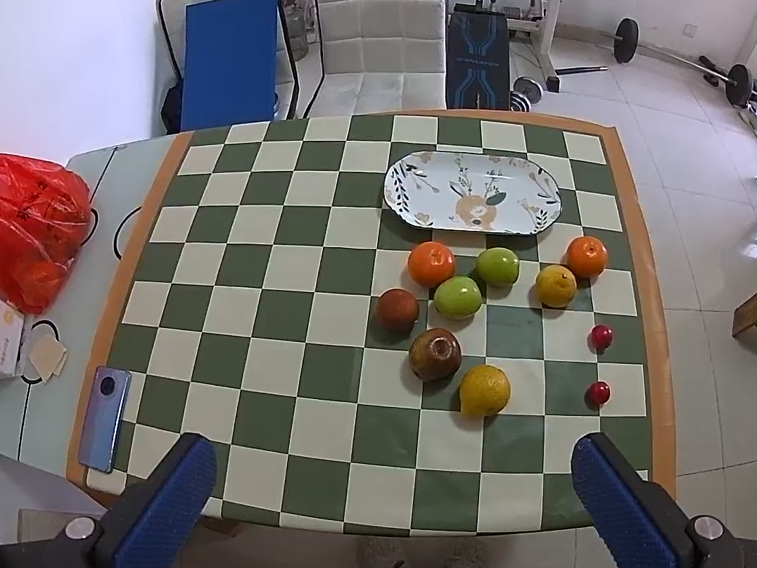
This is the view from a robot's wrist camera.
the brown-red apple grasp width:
6.4cm
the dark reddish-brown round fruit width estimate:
5.6cm
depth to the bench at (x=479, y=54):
169.3cm
